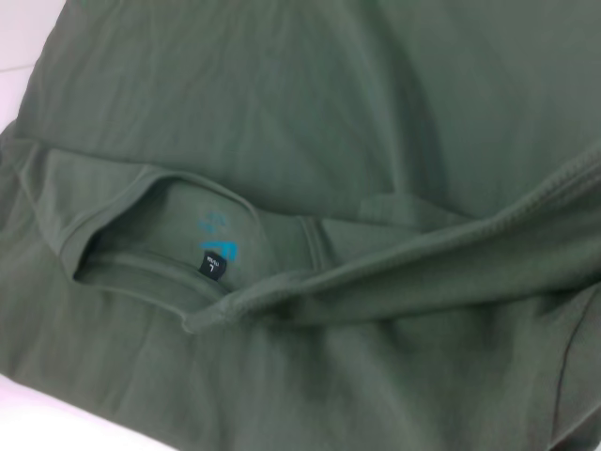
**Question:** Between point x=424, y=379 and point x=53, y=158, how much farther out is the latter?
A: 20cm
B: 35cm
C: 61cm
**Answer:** A

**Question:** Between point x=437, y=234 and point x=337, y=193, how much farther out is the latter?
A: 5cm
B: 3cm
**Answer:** A

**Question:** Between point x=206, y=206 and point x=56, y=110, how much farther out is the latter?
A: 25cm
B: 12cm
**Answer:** B

